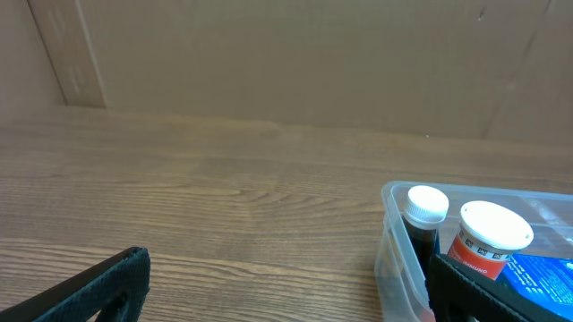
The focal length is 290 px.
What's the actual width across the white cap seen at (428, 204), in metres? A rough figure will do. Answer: 0.03
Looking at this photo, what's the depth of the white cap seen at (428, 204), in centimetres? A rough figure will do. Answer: 21
